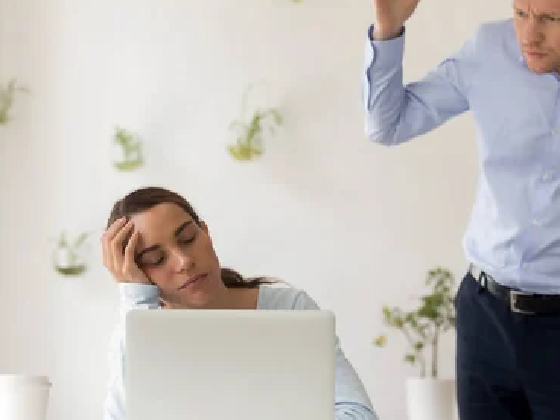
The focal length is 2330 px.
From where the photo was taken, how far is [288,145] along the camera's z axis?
7.32 metres

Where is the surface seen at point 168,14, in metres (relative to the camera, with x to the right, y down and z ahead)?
(-0.36, -0.62, 7.41)

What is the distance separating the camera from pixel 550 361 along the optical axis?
391 cm

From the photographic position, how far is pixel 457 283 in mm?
7117

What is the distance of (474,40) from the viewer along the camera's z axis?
14.0 ft

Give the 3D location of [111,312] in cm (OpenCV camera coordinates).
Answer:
(-53, 32, 735)

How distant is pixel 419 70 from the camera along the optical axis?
7258 millimetres

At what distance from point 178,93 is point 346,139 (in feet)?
1.83

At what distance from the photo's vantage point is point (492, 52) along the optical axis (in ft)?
13.9

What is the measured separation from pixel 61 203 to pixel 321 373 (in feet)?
16.3

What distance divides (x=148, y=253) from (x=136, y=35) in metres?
3.86

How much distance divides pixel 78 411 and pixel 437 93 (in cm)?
323

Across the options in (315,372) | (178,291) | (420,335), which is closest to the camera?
(315,372)

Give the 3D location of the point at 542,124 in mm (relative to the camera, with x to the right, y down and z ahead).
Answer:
(460, -151, 4077)

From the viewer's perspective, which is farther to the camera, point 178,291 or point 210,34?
point 210,34

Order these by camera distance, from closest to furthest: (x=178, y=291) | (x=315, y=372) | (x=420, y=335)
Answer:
(x=315, y=372)
(x=178, y=291)
(x=420, y=335)

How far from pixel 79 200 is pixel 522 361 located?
3.60 meters

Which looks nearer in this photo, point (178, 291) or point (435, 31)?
point (178, 291)

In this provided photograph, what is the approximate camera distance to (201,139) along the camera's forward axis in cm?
736

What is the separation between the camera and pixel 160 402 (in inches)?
97.1

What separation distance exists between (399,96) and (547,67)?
35cm

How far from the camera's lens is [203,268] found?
3.70m
